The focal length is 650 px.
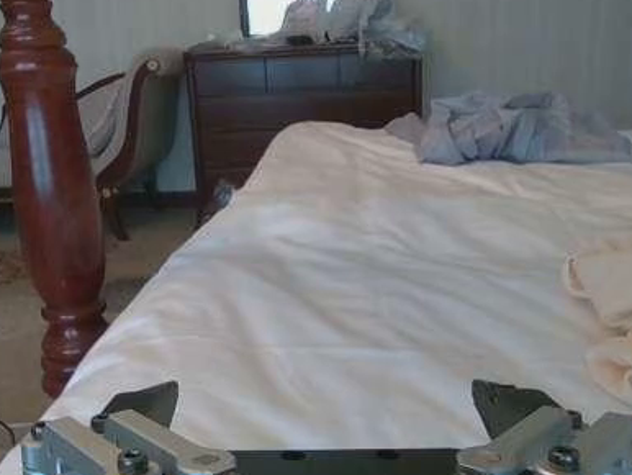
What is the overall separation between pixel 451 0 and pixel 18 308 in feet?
8.64

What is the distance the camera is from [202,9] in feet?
11.53

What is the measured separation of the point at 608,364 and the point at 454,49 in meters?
3.35

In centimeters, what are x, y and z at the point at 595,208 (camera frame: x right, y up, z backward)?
(34.9, 3.6, -82.0)

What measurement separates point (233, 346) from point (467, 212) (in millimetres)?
421

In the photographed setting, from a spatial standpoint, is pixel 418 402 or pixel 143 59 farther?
pixel 143 59

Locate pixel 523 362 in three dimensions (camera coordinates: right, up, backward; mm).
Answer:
(136, -83, -429)

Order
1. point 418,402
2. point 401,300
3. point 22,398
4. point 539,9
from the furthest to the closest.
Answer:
point 539,9
point 22,398
point 401,300
point 418,402

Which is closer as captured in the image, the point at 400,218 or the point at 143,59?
the point at 400,218

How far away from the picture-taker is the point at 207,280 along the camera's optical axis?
56.1 centimetres

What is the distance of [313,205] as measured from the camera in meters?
0.82

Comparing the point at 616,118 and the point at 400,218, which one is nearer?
the point at 400,218

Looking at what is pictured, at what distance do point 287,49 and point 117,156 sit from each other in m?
0.95

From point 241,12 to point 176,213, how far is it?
3.779 feet

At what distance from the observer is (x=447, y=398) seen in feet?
1.25

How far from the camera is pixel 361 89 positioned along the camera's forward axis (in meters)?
3.13

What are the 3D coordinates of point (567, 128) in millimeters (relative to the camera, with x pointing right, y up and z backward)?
(469, 203, -1225)

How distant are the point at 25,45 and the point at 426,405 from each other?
1.881 ft

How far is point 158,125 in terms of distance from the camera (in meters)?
3.26

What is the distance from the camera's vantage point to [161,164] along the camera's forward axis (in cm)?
372.9

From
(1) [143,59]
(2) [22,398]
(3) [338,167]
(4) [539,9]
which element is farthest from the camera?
(4) [539,9]

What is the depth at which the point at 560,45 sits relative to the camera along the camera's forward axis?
11.544ft

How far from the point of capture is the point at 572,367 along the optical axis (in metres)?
0.42
